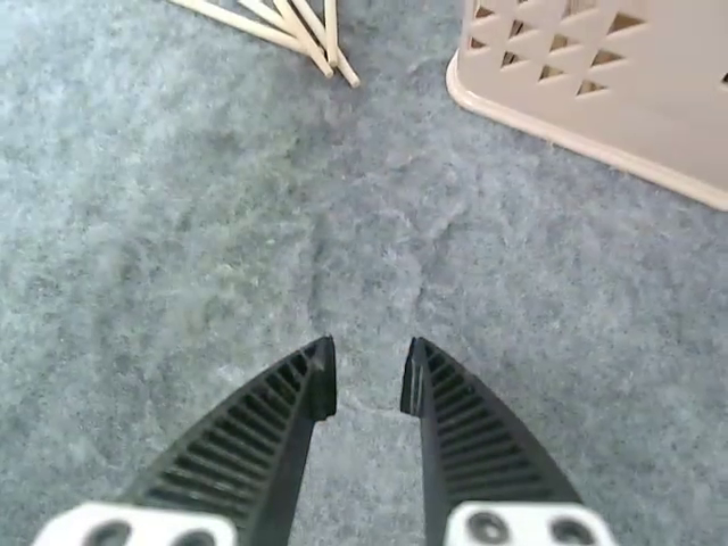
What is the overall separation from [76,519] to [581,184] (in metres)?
0.213

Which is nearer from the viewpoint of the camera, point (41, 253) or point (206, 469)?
point (206, 469)

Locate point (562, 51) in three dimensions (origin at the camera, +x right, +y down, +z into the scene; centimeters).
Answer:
(6.9, -8.2, 19.0)

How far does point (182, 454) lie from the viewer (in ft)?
0.299

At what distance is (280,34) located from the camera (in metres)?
0.259

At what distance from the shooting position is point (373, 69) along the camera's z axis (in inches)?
9.84

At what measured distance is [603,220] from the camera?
8.54 inches

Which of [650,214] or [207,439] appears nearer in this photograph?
[207,439]

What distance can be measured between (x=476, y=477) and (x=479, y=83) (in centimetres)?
18.5

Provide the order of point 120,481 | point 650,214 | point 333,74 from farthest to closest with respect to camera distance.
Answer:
point 333,74
point 650,214
point 120,481

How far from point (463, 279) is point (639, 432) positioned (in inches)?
3.37

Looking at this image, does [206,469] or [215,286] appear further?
[215,286]

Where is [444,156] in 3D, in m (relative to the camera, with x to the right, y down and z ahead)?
(0.031, -0.053, 0.231)

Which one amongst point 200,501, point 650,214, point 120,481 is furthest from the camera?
point 650,214

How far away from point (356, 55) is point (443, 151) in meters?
0.070

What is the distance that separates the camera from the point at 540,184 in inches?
8.82

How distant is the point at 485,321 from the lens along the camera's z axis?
0.671 feet

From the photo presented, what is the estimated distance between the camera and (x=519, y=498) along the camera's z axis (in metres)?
0.083

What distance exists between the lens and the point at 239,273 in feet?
0.708

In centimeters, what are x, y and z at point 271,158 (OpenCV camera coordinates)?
(-4.7, -5.3, 23.5)

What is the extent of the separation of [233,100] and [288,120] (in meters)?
0.030

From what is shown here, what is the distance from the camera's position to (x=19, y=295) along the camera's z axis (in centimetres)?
21.8

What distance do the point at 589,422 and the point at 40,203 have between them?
251 mm
